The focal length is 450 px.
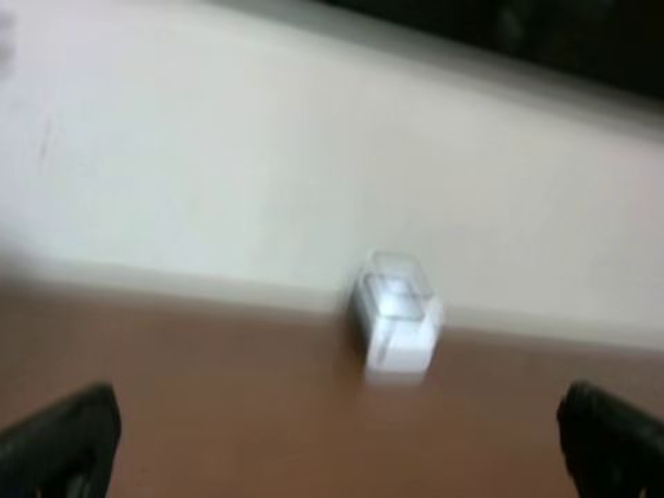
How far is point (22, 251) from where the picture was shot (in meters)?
0.57

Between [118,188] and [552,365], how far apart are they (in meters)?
0.65

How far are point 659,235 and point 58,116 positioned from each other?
3.095 feet

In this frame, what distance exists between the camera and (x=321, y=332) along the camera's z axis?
0.58 meters

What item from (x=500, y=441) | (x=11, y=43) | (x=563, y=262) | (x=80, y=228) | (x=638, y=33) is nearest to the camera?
(x=500, y=441)

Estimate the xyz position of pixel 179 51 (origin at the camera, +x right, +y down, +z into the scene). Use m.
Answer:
(-0.181, -0.233, 0.530)

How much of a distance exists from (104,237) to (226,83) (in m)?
0.25

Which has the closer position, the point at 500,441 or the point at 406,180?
the point at 500,441

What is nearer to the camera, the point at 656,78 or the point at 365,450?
the point at 365,450

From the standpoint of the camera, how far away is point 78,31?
50.3 centimetres

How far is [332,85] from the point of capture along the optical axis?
57.9cm

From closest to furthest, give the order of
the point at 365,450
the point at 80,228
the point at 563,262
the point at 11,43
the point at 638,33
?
the point at 365,450, the point at 11,43, the point at 80,228, the point at 638,33, the point at 563,262

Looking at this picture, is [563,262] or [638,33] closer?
[638,33]

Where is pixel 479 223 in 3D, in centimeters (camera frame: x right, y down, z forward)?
(22.9, -4.0, 69.4)

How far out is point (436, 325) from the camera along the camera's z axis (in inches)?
22.17

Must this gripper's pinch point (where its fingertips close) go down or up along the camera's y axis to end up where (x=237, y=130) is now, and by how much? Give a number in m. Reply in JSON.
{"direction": "up", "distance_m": 0.185}

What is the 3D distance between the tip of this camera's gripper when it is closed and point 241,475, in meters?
0.29

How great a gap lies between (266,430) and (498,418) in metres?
0.27

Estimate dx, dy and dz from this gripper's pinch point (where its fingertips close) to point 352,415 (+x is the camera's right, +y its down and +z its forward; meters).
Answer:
(0.020, 0.130, 0.346)

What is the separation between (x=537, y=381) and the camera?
601mm

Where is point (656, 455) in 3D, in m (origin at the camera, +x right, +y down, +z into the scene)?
(0.049, 0.031, 0.067)

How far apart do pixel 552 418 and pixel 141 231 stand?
1.842 feet

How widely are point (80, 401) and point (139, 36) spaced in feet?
1.78

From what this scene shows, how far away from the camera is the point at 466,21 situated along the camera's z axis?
589 millimetres

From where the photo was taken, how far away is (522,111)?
2.124ft

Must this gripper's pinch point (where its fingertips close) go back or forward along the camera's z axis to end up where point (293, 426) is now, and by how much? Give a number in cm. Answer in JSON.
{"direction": "forward", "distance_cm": 31.1}

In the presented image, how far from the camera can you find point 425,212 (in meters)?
0.67
